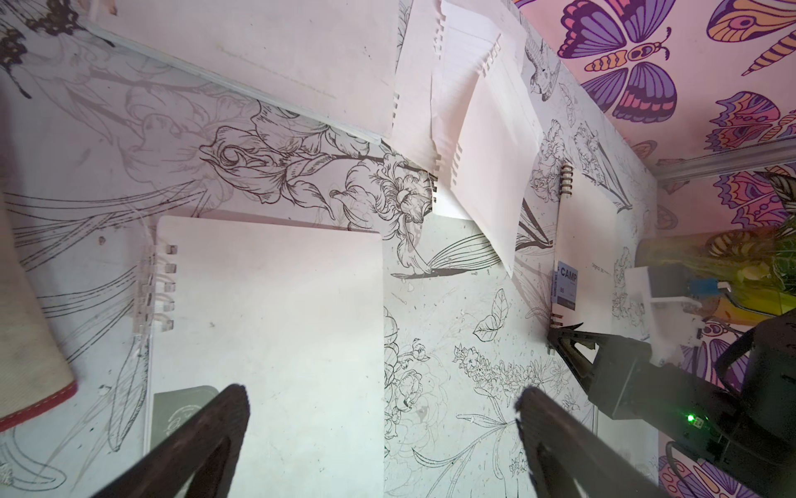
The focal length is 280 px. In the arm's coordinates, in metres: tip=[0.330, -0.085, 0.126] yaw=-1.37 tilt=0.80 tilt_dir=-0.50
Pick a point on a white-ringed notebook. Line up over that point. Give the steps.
White-ringed notebook: at (267, 328)
Going straight down, the gripper lands at: (292, 342)
Error right in the picture ≈ -0.016 m
Error up in the picture ≈ 0.009 m
Picture right, in the arm's axes = (cos(yaw), sin(yaw)) = (cos(-1.37), sin(-1.37)) = (0.199, -0.980)
Picture up, in the arm's axes = (-sin(yaw), cos(yaw)) = (0.980, 0.199)
Move = error right * picture right + error up * picture up = -0.016 * (0.199, -0.980) + 0.009 * (0.980, 0.199) = (0.006, 0.017) m
Goal = tip + move = (0.330, -0.085) + (0.006, 0.017) = (0.336, -0.068) m
Length of the move = sqrt(0.006^2 + 0.017^2) = 0.018 m
Lined up before moving (within 0.02 m)? 0.018 < 0.02, so yes
